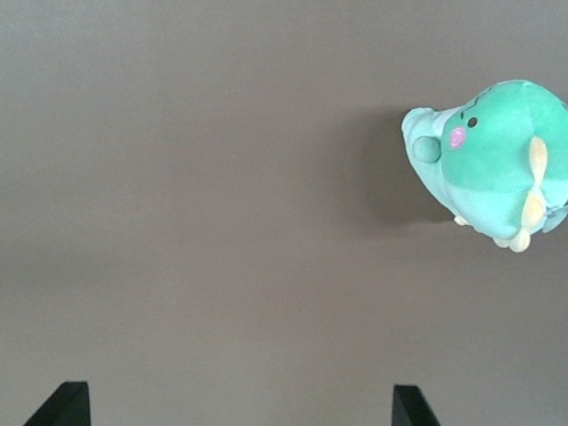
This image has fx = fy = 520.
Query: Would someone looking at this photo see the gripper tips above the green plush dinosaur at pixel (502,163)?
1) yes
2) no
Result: 2) no
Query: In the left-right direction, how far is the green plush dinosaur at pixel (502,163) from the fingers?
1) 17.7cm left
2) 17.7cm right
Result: 2) 17.7cm right
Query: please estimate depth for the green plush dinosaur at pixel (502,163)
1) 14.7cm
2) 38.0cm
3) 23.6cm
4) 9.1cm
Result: 2) 38.0cm
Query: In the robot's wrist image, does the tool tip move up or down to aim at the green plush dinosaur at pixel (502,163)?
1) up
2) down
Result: 1) up
